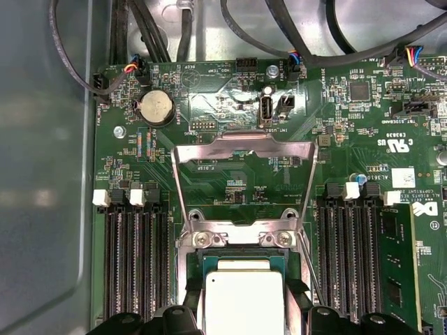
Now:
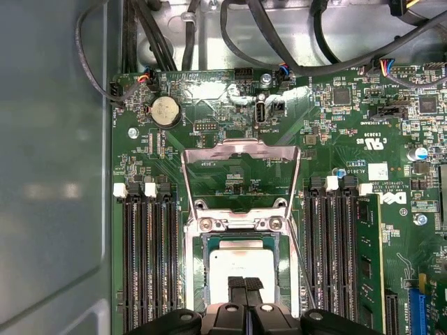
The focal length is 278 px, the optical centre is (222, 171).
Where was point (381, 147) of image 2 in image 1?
[407, 149]
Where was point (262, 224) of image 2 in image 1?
[269, 239]
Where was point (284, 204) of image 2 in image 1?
[294, 215]
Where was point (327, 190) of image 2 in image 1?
[346, 198]
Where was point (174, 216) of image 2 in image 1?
[166, 229]
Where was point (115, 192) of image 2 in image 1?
[95, 200]
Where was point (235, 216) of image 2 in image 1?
[236, 228]
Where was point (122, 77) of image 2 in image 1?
[109, 69]
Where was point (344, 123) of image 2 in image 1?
[363, 121]
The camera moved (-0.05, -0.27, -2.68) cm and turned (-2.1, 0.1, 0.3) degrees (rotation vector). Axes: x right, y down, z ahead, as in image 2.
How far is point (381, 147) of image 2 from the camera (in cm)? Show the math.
Match in image 1: (407, 149)
Lens distortion: small
With the camera's turn undone = (407, 149) rotated by (2.1, -0.1, -0.3) degrees = (407, 138)
Disparity in x = 407 - 381 = 26 px
Pixels from centre = 407 - 222 = 185 px
Depth = (focal length * move right - pixels from centre * move ahead) / disparity = (278 * (-0.05) - 185 * (-2.68)) / 26 = (-13.9 - (-495.8)) / 26 = 481.9 / 26 = 18.5 cm
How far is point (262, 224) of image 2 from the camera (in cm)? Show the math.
Match in image 1: (269, 239)
Lens distortion: small
With the camera's turn undone = (269, 239) rotated by (2.1, -0.1, -0.3) degrees = (268, 228)
Disparity in x = 268 - 262 = 6 px, too small to triangulate
Depth: about 18.3 cm
